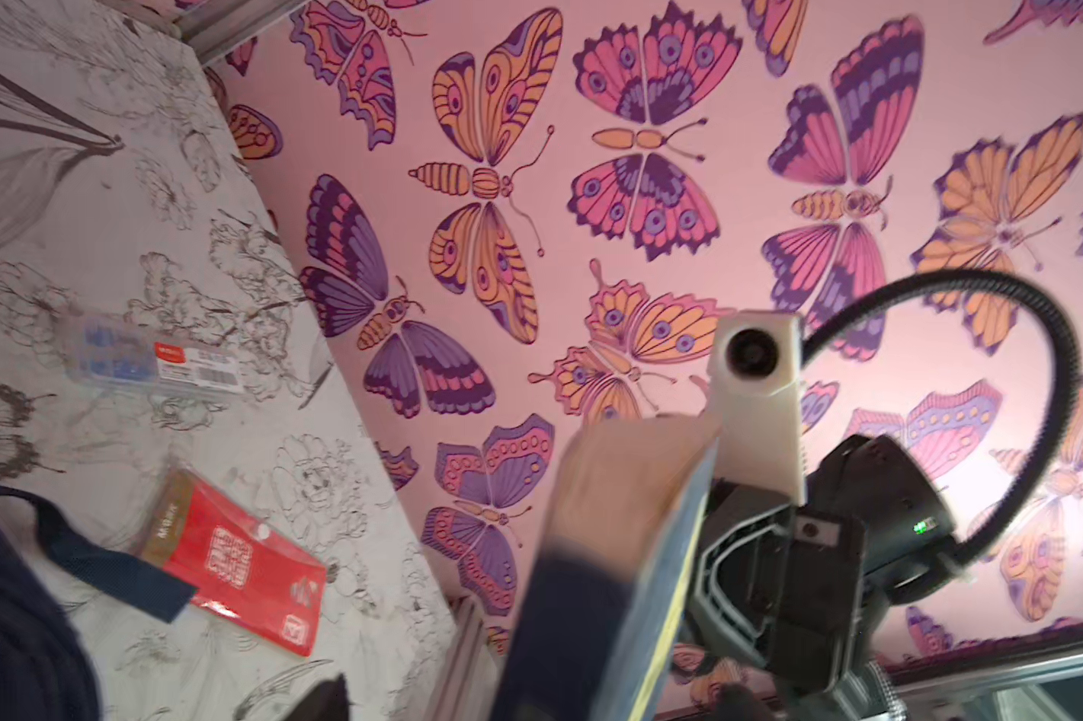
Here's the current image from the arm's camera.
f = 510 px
Input: Turning the picture a quarter turn clockwise, is the book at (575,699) then below or above the red packet at (255,578)? Format: JSON
Output: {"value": "below"}
Input: If the book were in the middle of the frame, which direction, left or right, would the camera turn to put the red packet at (255,578) there instead? Format: JSON
Output: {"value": "left"}
